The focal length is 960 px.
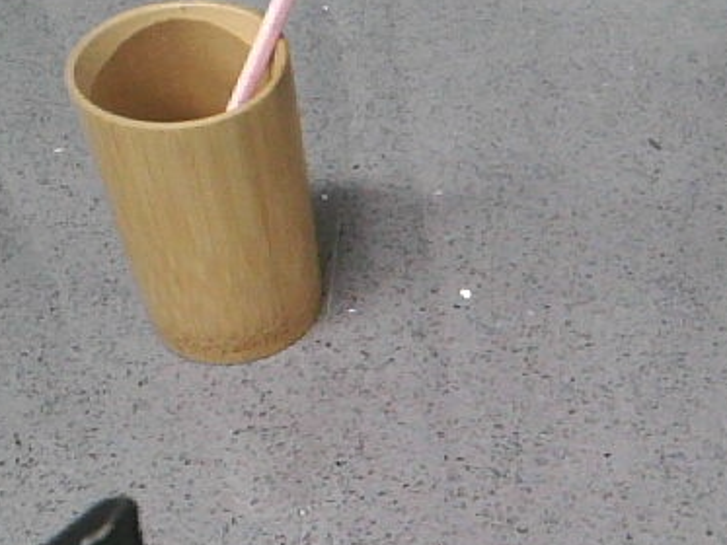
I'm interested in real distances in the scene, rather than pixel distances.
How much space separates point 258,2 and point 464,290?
0.915ft

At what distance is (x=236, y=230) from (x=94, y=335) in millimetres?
111

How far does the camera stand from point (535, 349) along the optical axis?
41.4cm

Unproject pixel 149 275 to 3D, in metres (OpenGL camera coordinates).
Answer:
(-0.083, -0.001, -0.384)

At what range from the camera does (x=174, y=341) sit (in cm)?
41.5

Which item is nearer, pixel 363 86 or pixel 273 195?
pixel 273 195

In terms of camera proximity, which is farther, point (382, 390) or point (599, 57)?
point (599, 57)

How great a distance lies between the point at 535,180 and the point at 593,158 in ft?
0.12

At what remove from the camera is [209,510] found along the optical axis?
36.6 cm

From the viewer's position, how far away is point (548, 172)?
1.631ft

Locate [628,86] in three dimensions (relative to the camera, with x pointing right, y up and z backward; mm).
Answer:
(153, 108, -548)

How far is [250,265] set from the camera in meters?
0.37

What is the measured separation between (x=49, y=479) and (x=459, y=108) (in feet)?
0.96

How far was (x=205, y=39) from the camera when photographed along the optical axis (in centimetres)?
38.0

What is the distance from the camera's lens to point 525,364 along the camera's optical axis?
408mm

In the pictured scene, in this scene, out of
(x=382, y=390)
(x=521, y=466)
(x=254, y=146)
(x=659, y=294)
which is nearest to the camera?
(x=254, y=146)

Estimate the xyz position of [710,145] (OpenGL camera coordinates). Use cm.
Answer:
(18.7, 6.9, -50.7)

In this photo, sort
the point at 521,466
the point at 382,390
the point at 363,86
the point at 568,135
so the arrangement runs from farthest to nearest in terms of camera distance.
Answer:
the point at 363,86, the point at 568,135, the point at 382,390, the point at 521,466

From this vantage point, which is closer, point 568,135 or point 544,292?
point 544,292

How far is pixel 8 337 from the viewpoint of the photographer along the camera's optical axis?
43.3cm

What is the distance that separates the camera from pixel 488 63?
569mm

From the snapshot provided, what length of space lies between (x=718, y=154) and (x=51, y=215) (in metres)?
0.34
